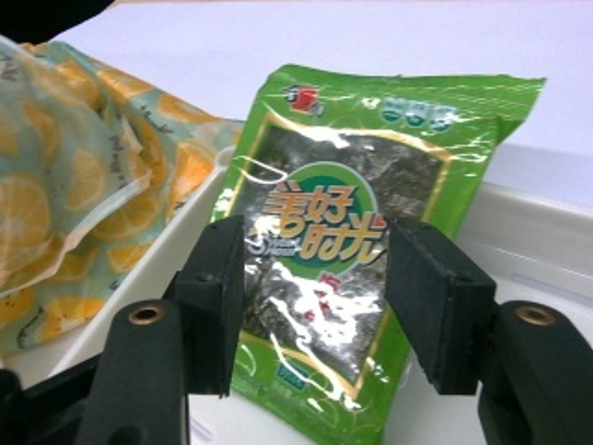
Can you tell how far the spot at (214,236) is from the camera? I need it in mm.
Roughly 92 mm.
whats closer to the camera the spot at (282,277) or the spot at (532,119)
The spot at (282,277).
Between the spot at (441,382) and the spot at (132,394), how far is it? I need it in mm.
Roughly 56 mm.
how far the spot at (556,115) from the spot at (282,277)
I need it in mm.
Roughly 174 mm.
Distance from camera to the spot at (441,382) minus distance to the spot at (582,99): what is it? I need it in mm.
Roughly -144 mm.
